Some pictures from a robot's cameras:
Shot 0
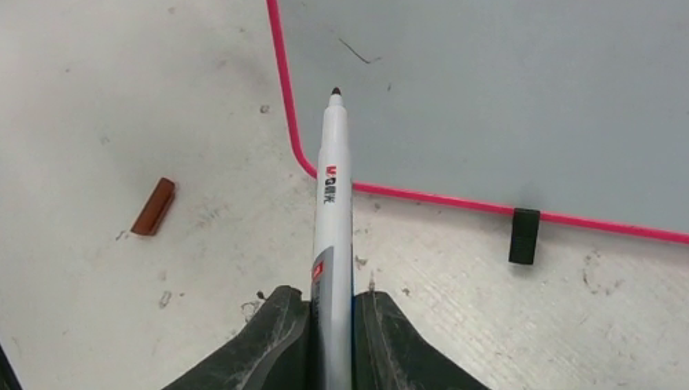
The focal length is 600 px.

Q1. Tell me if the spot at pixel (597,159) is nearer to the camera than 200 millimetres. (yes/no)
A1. No.

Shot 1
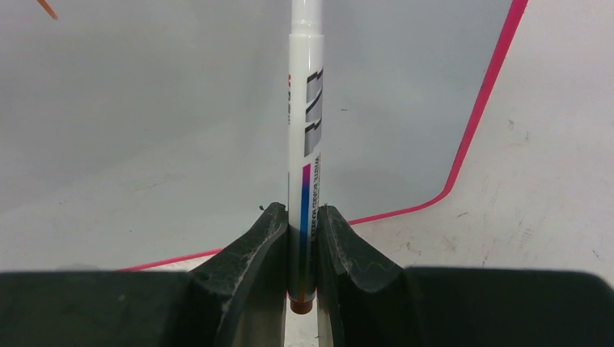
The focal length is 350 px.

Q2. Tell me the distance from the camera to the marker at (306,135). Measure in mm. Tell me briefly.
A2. Looks like 112 millimetres.

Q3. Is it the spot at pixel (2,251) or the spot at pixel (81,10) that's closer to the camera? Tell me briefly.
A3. Pretty sure it's the spot at pixel (81,10).

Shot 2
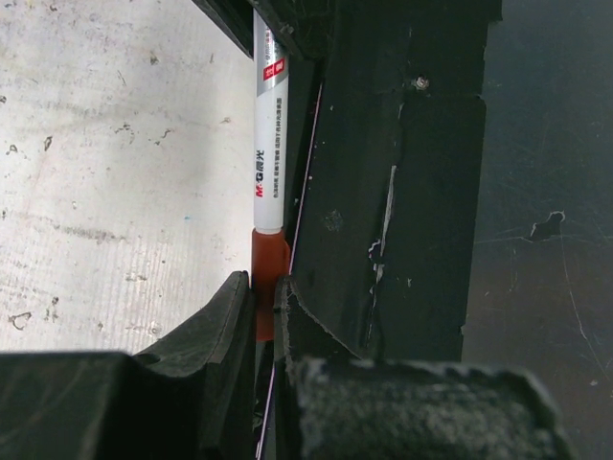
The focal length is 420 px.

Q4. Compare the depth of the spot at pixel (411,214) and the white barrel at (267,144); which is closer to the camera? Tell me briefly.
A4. Looks like the white barrel at (267,144).

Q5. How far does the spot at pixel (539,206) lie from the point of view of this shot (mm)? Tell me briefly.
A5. 337 millimetres.

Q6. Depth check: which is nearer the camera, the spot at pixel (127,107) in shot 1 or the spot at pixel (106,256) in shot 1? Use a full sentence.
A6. It looks like the spot at pixel (127,107) in shot 1 is nearer.

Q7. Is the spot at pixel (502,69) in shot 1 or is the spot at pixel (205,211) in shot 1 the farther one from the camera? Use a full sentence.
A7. The farther one is the spot at pixel (502,69) in shot 1.

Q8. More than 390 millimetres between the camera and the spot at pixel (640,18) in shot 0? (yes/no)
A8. No.

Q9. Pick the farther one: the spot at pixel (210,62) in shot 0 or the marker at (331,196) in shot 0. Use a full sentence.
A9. The spot at pixel (210,62) in shot 0 is the farther one.

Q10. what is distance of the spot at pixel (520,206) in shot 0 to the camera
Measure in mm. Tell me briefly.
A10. Around 317 millimetres.

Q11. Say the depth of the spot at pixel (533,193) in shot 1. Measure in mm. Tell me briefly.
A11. Roughly 275 millimetres.

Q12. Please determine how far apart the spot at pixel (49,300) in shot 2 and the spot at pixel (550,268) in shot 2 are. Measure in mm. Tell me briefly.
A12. I'd say 366 millimetres.

